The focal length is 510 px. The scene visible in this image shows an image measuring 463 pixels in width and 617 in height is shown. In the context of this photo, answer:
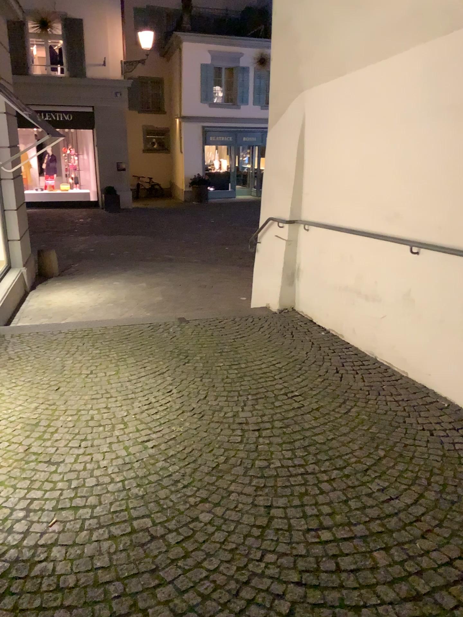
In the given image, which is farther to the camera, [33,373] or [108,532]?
[33,373]

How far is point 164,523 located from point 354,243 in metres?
2.53

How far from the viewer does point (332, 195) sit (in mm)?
4035

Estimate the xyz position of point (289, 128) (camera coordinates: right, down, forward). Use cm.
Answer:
(54, -159, 466)

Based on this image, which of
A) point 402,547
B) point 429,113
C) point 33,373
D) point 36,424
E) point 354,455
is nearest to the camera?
point 402,547

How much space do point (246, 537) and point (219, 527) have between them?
0.11 m

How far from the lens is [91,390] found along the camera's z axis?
3113 millimetres

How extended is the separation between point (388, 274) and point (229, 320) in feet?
5.35

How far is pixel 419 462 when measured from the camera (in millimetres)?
2285

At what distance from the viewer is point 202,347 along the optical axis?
390 cm

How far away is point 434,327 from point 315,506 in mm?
1445

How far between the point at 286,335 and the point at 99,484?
230cm

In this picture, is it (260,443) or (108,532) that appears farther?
(260,443)

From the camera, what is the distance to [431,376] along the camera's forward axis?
3008mm

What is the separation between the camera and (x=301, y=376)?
3.32 meters

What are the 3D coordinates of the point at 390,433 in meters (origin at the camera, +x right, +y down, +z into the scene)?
(0.80, 0.66, 2.55)

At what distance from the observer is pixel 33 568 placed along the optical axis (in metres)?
1.67

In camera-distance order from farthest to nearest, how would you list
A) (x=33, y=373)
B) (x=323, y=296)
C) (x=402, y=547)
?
(x=323, y=296)
(x=33, y=373)
(x=402, y=547)

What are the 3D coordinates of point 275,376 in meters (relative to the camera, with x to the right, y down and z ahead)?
(0.29, 0.49, 3.33)

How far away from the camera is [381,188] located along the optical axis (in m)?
3.37

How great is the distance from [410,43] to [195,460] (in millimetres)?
2638

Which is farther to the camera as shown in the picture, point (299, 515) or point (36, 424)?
point (36, 424)

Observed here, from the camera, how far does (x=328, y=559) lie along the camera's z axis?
173cm
